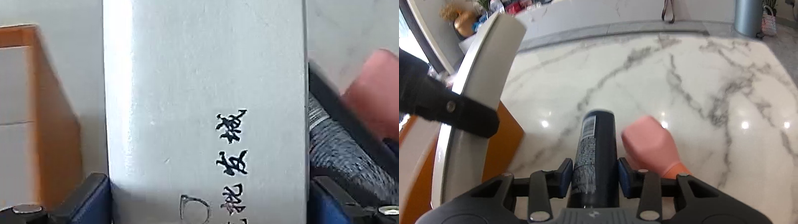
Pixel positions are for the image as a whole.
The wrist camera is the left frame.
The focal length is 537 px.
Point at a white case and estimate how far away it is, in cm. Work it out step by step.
Location: (206, 98)
Opposite edges: (107, 137), (308, 133)
Size in pixels = sqrt((308 - 107)^2 + (137 - 133)^2) = 201 px
True size ≈ 4.9 cm
Distance from the camera = focal length * true size / size in pixels = 537 * 4.9 / 201 = 13.1 cm
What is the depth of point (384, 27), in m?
0.363
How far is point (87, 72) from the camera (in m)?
0.333
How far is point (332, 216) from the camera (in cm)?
11.5
